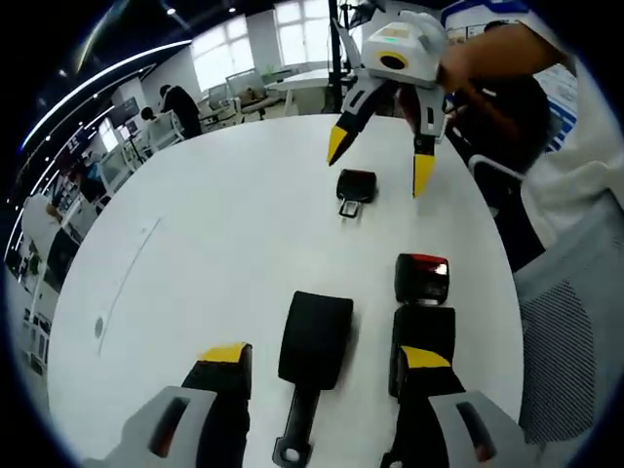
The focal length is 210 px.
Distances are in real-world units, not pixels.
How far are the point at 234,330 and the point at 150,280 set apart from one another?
149 millimetres

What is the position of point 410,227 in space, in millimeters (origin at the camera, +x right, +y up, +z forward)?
(103, 24, 218)

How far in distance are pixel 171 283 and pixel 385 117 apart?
574 millimetres

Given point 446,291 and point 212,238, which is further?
point 212,238

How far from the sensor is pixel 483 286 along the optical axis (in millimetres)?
165

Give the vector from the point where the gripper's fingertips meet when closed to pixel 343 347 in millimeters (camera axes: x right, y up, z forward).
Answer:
(13, -11, 18)

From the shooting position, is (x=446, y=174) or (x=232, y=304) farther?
(x=446, y=174)

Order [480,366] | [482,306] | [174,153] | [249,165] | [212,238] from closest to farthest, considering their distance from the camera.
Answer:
1. [480,366]
2. [482,306]
3. [212,238]
4. [249,165]
5. [174,153]

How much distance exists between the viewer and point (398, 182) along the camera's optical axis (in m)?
0.27

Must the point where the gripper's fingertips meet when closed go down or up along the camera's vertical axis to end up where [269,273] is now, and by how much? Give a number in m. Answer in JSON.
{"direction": "up", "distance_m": 0.034}

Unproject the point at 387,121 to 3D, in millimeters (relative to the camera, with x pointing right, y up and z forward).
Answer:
(167, 316, 423)

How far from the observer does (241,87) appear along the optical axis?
2.14 metres

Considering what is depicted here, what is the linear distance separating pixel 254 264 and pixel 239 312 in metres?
0.05

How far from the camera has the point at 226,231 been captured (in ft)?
0.78

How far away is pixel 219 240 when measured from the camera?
228 millimetres

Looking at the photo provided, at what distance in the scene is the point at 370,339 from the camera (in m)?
0.15

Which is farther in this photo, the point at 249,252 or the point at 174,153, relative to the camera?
the point at 174,153

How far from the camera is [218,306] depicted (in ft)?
0.58

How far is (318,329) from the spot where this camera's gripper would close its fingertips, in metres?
0.02

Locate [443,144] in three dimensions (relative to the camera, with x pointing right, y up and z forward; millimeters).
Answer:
(263, 223, 345)

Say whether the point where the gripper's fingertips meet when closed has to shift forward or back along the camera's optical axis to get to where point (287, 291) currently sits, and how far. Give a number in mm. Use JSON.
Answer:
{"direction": "forward", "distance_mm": 69}

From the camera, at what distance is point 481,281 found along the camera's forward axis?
0.555 feet

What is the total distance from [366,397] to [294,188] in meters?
0.26

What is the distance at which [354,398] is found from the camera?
0.407 feet

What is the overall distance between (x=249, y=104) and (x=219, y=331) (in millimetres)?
2829

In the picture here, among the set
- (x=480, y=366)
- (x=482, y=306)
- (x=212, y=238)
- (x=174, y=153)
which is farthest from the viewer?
(x=174, y=153)

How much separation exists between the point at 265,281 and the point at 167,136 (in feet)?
10.37
